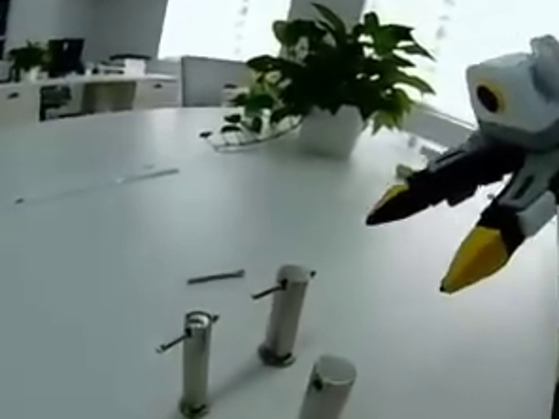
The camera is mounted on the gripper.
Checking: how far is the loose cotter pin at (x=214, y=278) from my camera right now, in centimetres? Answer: It's roughly 33.2 cm from the lens.
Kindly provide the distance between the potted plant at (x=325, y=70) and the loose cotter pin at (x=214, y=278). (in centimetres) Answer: They're about 64.9 cm apart.
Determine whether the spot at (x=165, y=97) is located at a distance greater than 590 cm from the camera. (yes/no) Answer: No
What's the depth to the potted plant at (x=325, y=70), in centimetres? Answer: 84.4 cm.
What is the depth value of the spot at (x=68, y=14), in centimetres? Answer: 442.9 cm.
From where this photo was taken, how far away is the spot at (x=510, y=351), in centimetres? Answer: Close to 31.2 cm.
